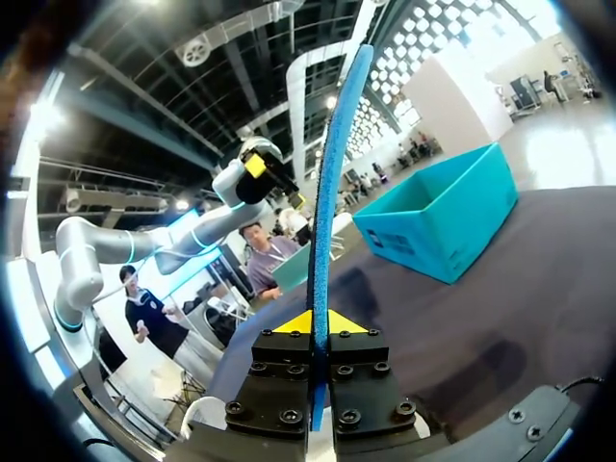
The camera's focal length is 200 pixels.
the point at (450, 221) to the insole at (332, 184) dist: 0.27 metres
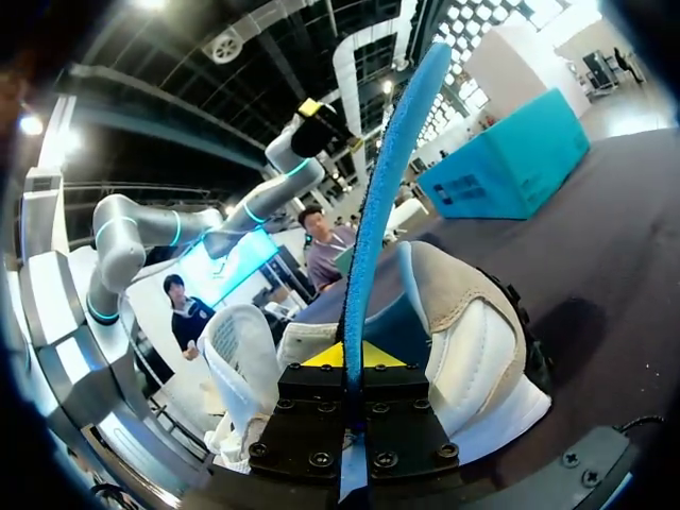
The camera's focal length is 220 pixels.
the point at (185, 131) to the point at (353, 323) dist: 5.90 metres
